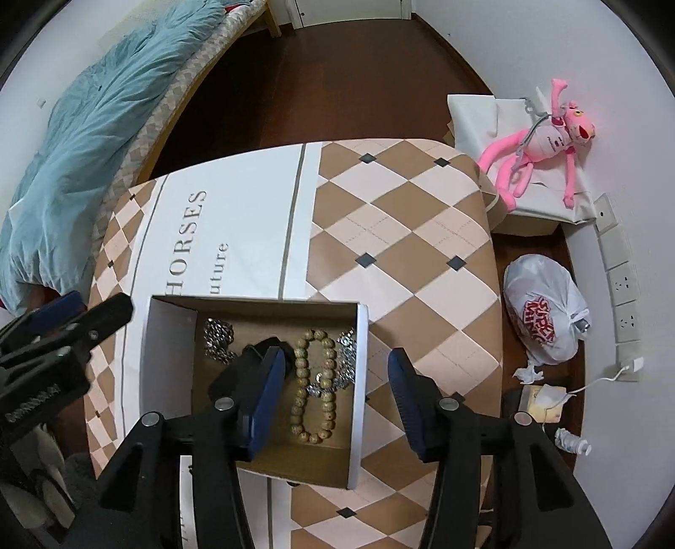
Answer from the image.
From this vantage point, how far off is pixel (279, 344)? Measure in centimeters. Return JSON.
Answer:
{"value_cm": 21.4}
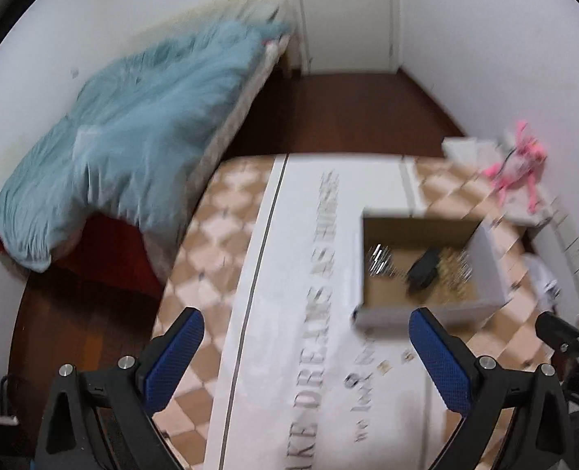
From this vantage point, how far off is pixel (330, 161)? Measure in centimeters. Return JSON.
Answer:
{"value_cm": 45.9}
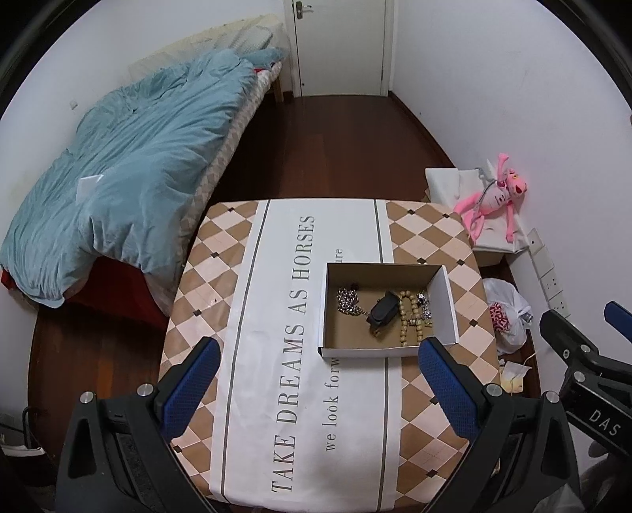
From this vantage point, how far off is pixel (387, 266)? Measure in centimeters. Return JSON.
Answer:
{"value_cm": 33.1}
